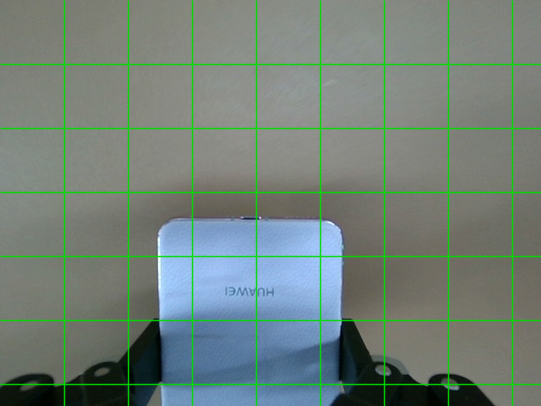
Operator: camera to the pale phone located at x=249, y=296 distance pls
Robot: Approx. 13.2 centimeters.
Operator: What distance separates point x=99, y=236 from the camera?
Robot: Approx. 20.8 centimeters.
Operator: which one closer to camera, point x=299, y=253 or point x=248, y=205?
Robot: Point x=299, y=253.
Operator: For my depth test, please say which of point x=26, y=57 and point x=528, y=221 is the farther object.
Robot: Point x=528, y=221.
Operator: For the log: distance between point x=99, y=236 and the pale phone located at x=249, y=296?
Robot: Approx. 12.8 centimeters.
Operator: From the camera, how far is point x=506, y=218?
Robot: Approx. 21.6 centimeters.
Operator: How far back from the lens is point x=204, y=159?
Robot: Approx. 20.2 centimeters.
